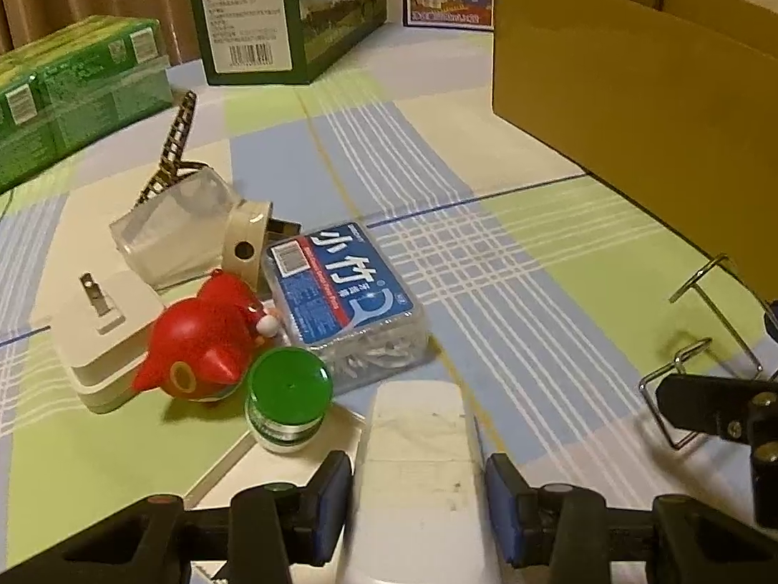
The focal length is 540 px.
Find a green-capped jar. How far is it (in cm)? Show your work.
Pixel: (288, 402)
Opposite edges: (245, 399), (332, 399)
Size in the image = 332 - 245 = 87 px
True size: about 3.1 cm
Distance from the camera = focal length * true size / size in the image = 540 * 3.1 / 87 = 19.2 cm
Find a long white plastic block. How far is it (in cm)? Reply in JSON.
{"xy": [419, 495], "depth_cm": 12.8}
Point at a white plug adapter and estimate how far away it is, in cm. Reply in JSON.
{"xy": [102, 337], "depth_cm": 21.6}
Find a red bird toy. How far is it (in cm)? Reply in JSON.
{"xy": [199, 345], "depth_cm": 19.8}
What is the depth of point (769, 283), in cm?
25.2
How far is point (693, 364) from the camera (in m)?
0.233
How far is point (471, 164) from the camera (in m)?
0.363
